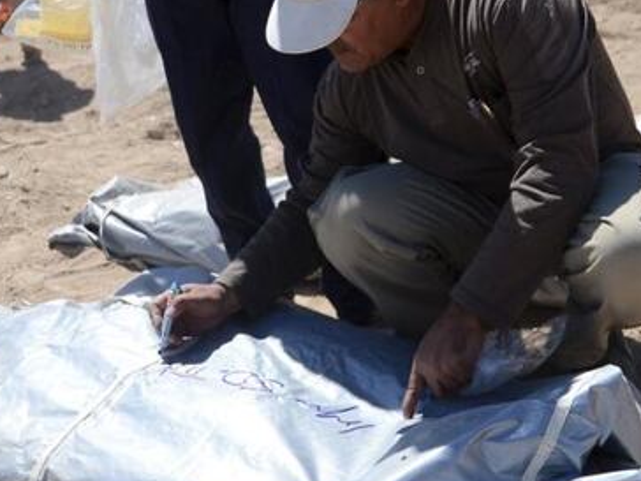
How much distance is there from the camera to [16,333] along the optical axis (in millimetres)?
2547

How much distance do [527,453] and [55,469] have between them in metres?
0.87

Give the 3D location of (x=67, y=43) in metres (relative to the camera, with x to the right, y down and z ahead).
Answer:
(-0.80, -0.63, 3.67)

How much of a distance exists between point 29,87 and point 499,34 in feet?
13.6

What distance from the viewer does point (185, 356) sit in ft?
7.75

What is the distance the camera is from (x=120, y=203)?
349 cm

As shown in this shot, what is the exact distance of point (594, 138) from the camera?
6.70ft

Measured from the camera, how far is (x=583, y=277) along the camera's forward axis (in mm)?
2118

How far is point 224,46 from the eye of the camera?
2.80 m

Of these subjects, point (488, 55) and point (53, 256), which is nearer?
point (488, 55)

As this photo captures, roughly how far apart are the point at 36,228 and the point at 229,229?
1.07m

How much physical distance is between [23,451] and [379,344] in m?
0.74

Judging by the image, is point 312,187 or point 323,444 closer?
point 323,444

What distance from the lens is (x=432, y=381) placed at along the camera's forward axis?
1976 mm

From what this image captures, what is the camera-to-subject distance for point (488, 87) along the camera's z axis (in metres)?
2.13

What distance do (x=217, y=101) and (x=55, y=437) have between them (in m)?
1.05

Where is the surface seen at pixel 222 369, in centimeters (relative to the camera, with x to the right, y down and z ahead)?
(-20, 26, 228)

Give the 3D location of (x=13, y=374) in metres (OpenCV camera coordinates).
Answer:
(-0.64, 0.28, 2.36)

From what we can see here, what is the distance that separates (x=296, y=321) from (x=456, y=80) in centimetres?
63

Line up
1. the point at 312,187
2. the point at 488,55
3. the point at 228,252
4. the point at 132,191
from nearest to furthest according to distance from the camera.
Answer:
1. the point at 488,55
2. the point at 312,187
3. the point at 228,252
4. the point at 132,191

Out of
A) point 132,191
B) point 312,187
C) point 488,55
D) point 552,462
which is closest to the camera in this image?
point 552,462

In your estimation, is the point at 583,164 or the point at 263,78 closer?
the point at 583,164

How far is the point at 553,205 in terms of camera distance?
1.97 metres
